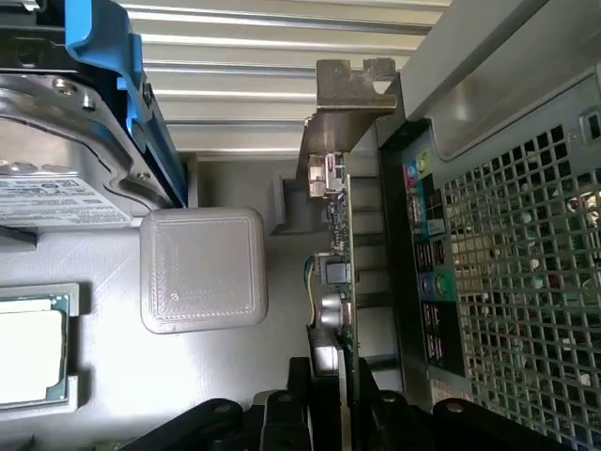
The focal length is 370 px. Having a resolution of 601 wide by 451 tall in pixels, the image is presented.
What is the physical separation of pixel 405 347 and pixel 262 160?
0.477 ft

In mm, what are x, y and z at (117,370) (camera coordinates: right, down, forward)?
(-101, 78, 203)

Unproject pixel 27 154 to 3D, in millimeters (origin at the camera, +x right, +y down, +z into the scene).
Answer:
(-78, -22, 105)

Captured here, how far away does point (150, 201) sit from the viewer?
16.6 centimetres

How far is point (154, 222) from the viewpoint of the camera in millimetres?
87

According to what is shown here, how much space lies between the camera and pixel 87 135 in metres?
0.099

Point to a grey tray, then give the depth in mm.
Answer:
[236, 377], 213 mm

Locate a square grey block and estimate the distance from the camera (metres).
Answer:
(202, 268), 0.086 metres

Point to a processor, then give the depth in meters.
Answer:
(28, 349), 0.187 meters

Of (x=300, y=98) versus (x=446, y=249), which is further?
(x=300, y=98)

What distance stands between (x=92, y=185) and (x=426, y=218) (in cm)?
16.7

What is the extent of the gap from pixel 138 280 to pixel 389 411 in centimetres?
16.9

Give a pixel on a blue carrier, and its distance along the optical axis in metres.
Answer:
[98,39], 0.077 metres

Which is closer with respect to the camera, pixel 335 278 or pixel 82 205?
pixel 335 278

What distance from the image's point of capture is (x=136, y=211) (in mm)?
180

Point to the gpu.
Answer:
[340,236]

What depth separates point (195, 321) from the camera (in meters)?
0.085

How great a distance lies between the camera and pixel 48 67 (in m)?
0.078

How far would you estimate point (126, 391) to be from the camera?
0.202 metres

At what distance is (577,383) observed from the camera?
121 millimetres

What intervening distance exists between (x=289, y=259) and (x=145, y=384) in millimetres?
108

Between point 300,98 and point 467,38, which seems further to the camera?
point 300,98
